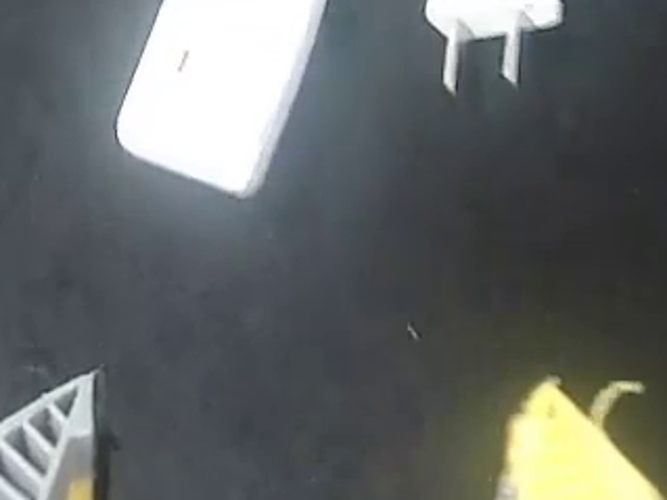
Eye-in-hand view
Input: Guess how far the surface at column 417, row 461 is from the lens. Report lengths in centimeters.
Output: About 19.4 centimeters.
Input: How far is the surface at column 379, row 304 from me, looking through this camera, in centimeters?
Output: Somewhere near 19.6 centimeters.
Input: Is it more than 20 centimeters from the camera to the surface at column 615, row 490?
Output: No.
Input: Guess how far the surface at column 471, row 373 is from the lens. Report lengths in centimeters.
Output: That's 19.4 centimeters.
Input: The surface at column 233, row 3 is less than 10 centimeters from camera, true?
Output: No.
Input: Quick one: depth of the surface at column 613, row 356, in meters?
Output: Depth: 0.193 meters.
